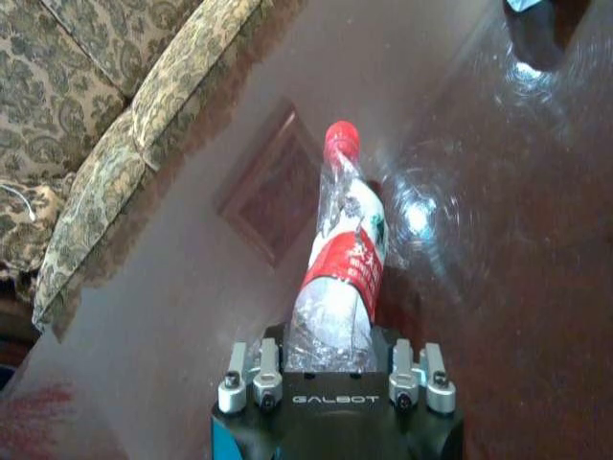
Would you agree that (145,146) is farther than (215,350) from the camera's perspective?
Yes

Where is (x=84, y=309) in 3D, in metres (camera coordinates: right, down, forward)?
(-0.391, 0.095, 0.540)

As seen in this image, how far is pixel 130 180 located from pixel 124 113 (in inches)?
18.64

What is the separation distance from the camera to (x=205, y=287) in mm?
355

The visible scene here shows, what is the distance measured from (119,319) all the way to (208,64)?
2.224 feet

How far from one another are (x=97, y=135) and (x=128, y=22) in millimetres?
375

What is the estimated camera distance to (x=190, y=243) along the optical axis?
41.7 centimetres

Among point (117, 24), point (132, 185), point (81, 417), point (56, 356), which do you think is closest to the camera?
point (81, 417)

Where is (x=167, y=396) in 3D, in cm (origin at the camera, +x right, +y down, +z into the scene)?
(-14.3, 12.2, 31.4)

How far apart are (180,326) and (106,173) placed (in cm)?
87.0

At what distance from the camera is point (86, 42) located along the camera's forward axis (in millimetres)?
1239

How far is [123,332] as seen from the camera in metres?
0.42

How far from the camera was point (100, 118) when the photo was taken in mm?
1300

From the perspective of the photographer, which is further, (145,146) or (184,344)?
(145,146)

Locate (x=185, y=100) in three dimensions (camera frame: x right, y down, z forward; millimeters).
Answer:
(-369, -307, 931)

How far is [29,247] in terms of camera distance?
1027 mm

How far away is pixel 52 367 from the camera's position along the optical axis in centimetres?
52.0

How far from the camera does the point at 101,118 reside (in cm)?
130.1

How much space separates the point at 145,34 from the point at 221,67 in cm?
60.7

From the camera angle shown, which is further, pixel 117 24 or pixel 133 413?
pixel 117 24

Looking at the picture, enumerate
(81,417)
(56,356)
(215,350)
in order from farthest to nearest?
1. (56,356)
2. (81,417)
3. (215,350)

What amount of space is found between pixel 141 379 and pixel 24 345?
97.8 cm

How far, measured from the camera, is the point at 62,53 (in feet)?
4.01
